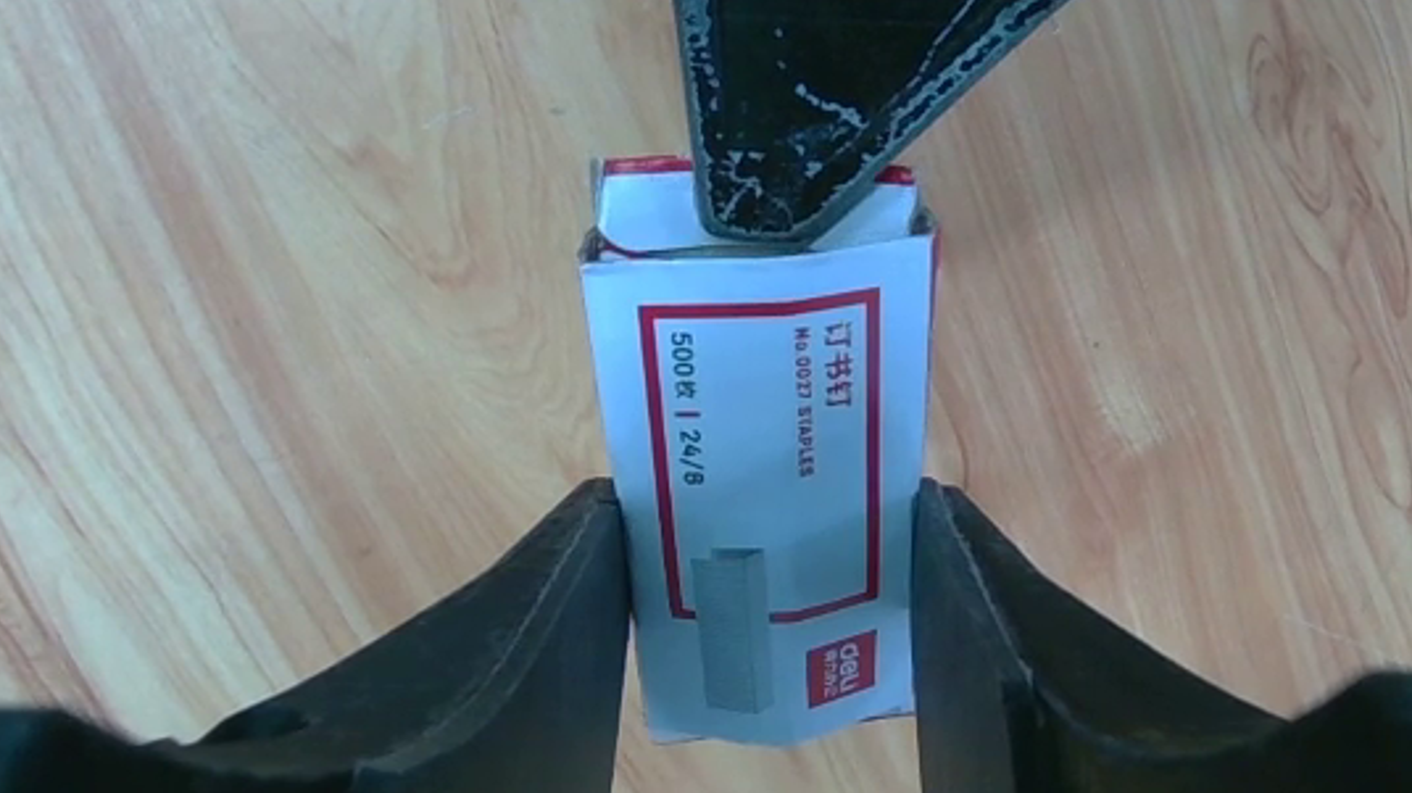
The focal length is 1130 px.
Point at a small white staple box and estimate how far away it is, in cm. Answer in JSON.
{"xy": [754, 341], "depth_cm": 12.3}
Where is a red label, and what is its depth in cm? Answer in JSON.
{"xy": [841, 665], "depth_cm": 14.6}
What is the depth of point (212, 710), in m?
0.224
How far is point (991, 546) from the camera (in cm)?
11.7
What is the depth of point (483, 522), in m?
0.234
